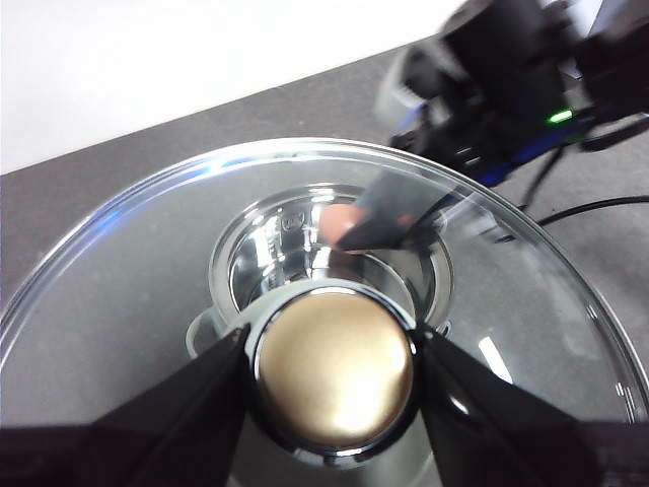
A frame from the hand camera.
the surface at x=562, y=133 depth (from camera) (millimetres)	288
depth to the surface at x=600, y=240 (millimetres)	678
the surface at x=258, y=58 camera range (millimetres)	830
